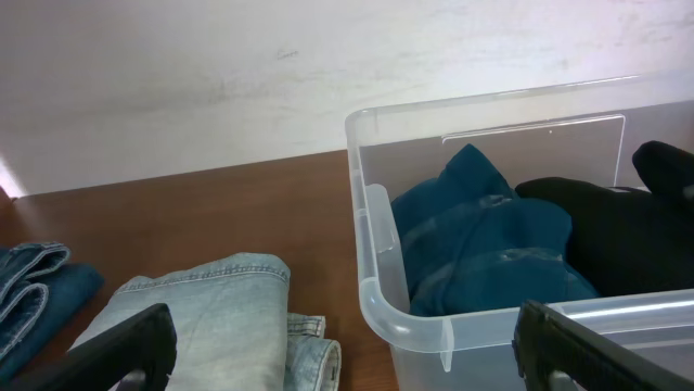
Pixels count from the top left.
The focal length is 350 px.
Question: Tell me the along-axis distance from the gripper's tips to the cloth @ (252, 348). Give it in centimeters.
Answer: 10.1 centimeters.

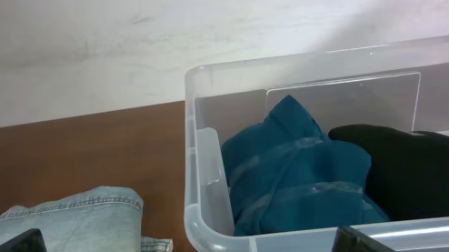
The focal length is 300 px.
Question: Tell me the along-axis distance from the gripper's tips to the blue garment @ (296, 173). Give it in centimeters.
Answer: 15.9 centimeters.

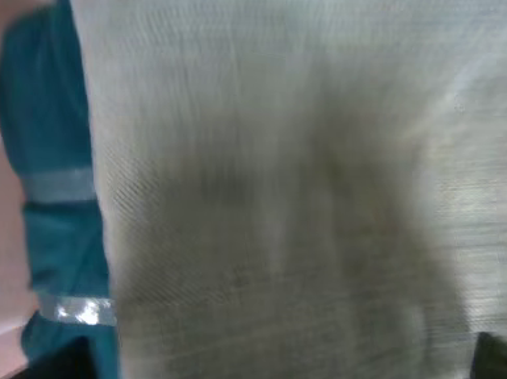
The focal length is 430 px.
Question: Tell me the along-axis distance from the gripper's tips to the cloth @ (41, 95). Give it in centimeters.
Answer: 9.0 centimeters.

